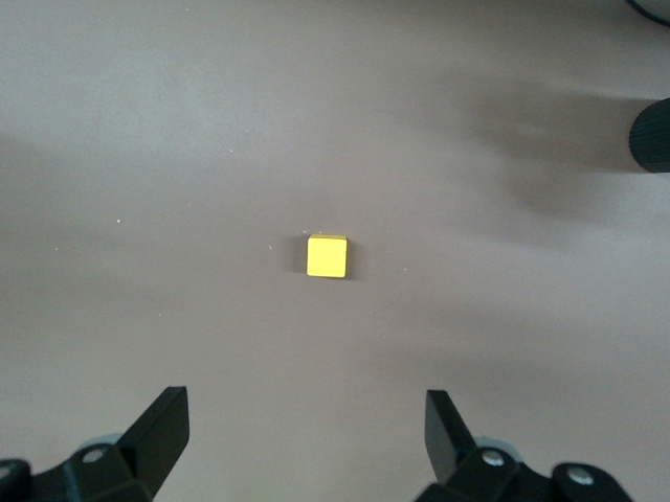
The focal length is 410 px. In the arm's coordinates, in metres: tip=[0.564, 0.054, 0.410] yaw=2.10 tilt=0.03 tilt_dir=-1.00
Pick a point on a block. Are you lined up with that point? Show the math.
Block: pixel (327, 250)
Where the gripper would land: (335, 265)
Error right in the picture ≈ -0.011 m
Error up in the picture ≈ 0.020 m
Picture right, in the arm's axes = (cos(yaw), sin(yaw)) = (cos(2.10), sin(2.10)) = (-0.505, 0.863)
Picture up, in the arm's axes = (-sin(yaw), cos(yaw)) = (-0.863, -0.505)
Move = error right × picture right + error up × picture up = -0.011 × (-0.505, 0.863) + 0.020 × (-0.863, -0.505) = (-0.012, -0.020) m
Target = tip + move = (0.564, 0.054) + (-0.012, -0.020) = (0.552, 0.034) m
Length of the move = √((-0.012)² + (-0.020)²) = 0.023 m
Lined up (within 0.02 m)? 0.023 ≥ 0.02, so no
